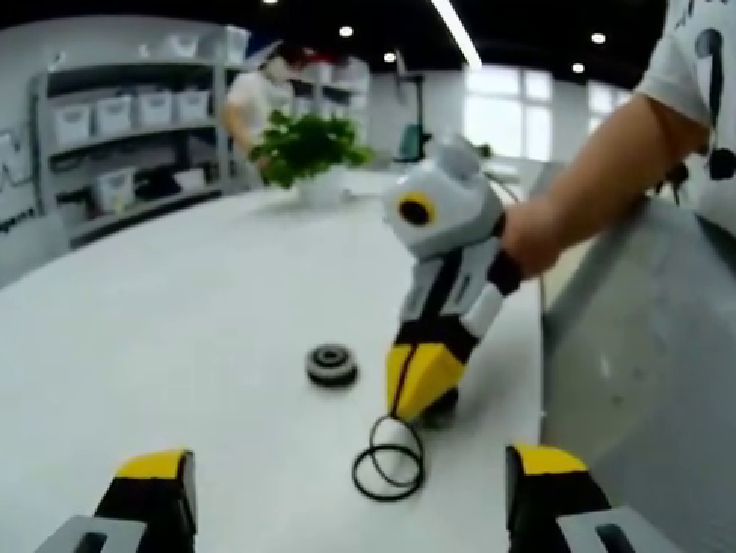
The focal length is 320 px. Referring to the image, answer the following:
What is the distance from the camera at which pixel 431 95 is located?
14.103 ft

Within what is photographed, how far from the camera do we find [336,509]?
5.83 inches

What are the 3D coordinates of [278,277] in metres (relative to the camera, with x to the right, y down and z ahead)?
(-0.131, 0.000, 0.461)

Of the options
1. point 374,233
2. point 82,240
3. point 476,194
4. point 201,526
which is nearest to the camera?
point 201,526

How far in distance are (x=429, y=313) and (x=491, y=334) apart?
139 millimetres

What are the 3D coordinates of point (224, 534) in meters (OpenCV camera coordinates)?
(-0.079, 0.144, 0.123)

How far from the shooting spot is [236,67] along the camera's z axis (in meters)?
2.187

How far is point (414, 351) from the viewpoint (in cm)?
20.2

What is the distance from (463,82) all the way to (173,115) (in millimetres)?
4032

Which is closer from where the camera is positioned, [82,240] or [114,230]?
[82,240]

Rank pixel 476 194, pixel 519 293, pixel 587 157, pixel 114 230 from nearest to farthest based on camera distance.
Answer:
pixel 476 194
pixel 587 157
pixel 519 293
pixel 114 230

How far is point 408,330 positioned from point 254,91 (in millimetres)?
1716

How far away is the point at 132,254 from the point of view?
0.611 meters

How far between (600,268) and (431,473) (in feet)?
0.928

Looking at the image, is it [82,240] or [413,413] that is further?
[82,240]

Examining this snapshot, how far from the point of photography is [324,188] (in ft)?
3.030

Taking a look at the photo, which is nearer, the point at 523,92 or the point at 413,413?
the point at 413,413

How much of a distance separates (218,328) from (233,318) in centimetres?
2.5

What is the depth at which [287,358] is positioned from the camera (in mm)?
283

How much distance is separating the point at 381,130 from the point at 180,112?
3.392 m

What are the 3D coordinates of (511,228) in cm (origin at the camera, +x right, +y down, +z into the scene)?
(11.4, -3.9, 23.6)

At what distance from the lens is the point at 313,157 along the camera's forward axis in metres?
0.852

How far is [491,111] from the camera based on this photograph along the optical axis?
405.3cm
